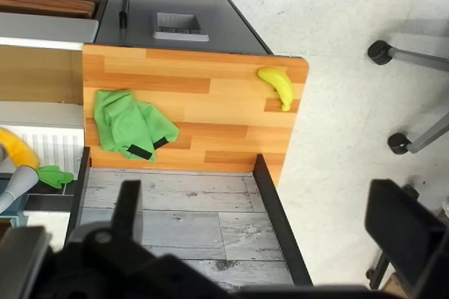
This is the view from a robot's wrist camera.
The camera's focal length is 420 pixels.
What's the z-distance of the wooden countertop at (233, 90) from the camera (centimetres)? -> 73.1
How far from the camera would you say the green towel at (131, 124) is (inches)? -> 27.9
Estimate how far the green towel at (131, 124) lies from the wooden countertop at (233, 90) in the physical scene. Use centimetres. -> 18.7
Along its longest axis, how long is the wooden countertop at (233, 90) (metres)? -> 0.382
